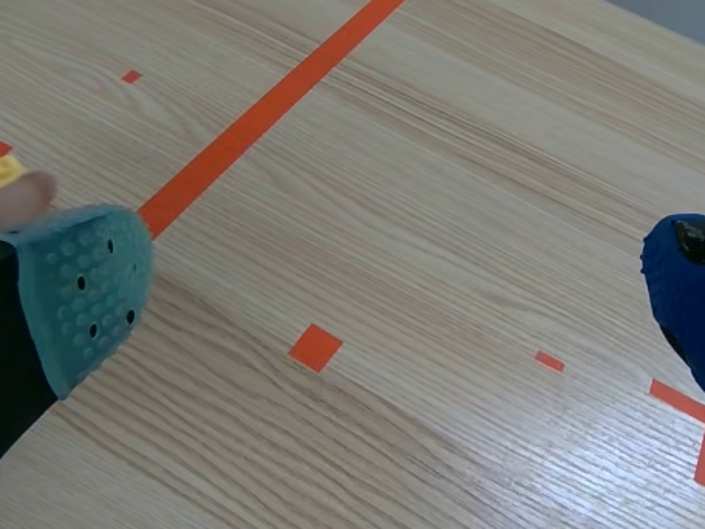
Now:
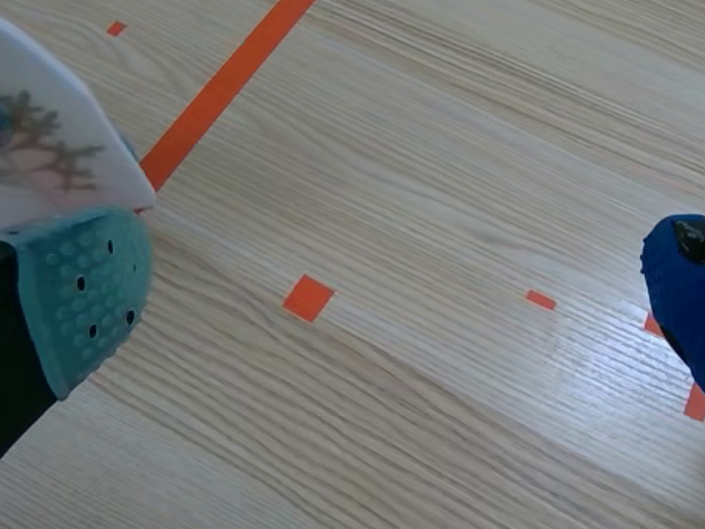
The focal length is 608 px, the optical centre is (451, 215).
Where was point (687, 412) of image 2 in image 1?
[697, 479]
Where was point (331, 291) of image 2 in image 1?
[339, 341]
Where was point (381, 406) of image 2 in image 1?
[389, 462]
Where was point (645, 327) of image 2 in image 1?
[650, 392]
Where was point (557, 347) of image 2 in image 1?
[567, 408]
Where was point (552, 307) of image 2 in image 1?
[561, 368]
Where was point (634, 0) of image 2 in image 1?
[620, 98]
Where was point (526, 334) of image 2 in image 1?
[536, 394]
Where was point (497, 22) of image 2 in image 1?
[499, 105]
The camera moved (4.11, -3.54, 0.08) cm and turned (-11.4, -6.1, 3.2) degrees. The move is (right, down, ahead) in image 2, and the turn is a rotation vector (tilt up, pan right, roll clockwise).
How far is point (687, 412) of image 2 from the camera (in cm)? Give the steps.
In image 1: (697, 479)
Lens distortion: small
With the camera's turn undone = (697, 479) rotated by (11.4, 6.1, -3.2) degrees = (769, 339)
Disparity in x = 769 - 687 = 82 px
Pixels from centre = 769 - 451 = 318 px
Depth = (focal length * move right - pixels from centre * move ahead) / disparity = (608 * 4.11 - 318 * 0.08) / 82 = (2498.88 - 25.44) / 82 = 2473.44 / 82 = 30.2 cm
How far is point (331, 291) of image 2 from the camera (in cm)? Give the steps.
In image 1: (339, 341)
Lens distortion: small
With the camera's turn undone = (339, 341) rotated by (11.4, 6.1, -3.2) degrees = (410, 221)
Disparity in x = 410 - 331 = 79 px
Pixels from centre = 410 - 451 = -41 px
Depth = (focal length * move right - pixels from centre * move ahead) / disparity = (608 * 4.11 - (-41) * 0.08) / 79 = (2498.88 - (-3.28)) / 79 = 2502.16 / 79 = 31.7 cm
